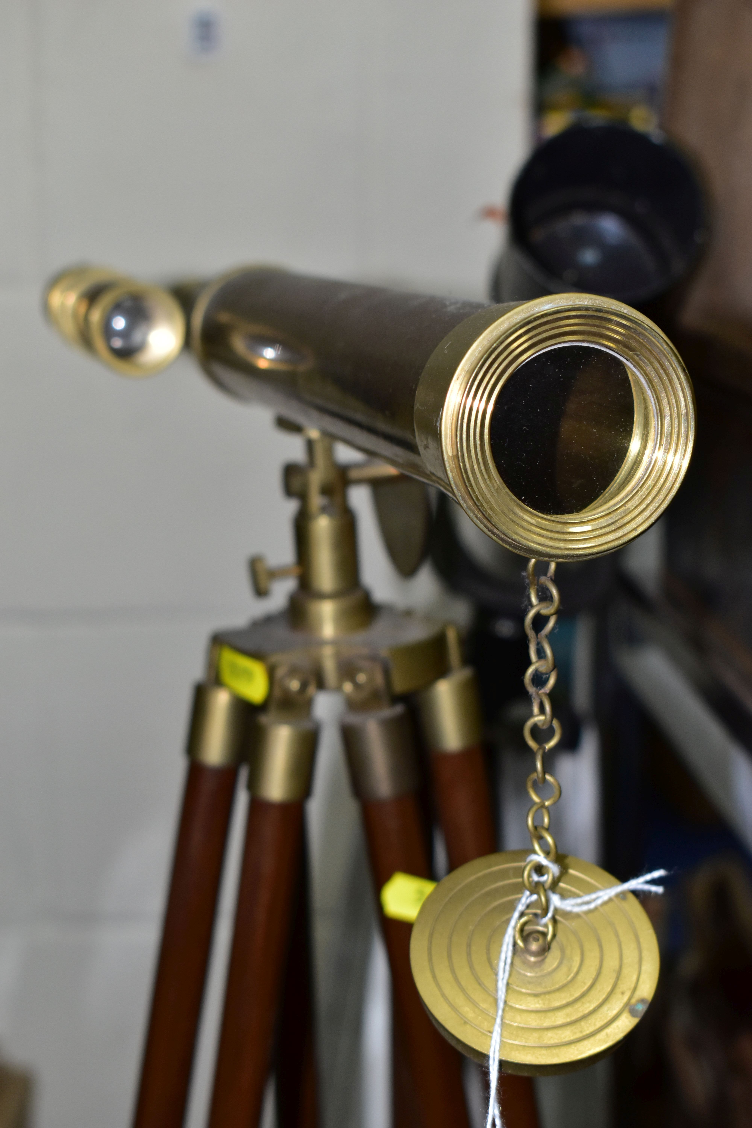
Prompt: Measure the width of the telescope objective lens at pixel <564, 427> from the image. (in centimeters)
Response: 4.2

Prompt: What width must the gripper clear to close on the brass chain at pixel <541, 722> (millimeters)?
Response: 8

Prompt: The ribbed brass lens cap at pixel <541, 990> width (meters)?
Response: 0.068

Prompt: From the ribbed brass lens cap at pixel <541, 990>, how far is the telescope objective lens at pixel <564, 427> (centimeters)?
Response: 15.5

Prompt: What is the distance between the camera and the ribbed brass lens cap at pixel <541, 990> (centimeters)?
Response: 40.6

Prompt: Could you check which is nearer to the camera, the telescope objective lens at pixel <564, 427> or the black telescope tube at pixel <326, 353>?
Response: telescope objective lens

